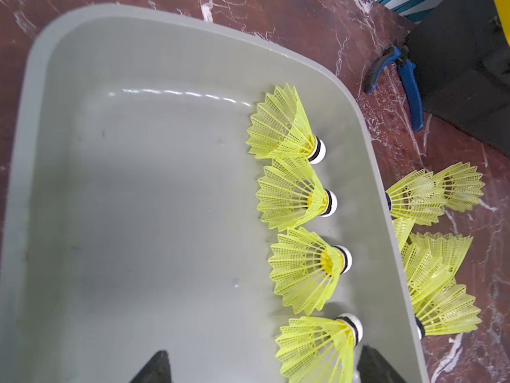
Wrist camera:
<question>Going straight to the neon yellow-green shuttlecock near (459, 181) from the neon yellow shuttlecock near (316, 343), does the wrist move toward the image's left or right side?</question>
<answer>right</answer>
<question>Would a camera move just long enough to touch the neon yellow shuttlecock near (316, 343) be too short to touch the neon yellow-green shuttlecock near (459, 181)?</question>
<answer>yes</answer>
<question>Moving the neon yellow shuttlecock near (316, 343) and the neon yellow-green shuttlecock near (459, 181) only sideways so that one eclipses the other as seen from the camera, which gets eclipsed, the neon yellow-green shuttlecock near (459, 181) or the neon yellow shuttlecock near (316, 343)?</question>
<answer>the neon yellow-green shuttlecock</answer>
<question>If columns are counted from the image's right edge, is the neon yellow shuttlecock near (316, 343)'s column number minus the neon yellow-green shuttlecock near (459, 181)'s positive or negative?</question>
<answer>positive</answer>
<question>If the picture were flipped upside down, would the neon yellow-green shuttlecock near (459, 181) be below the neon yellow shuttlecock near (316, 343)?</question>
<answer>yes</answer>
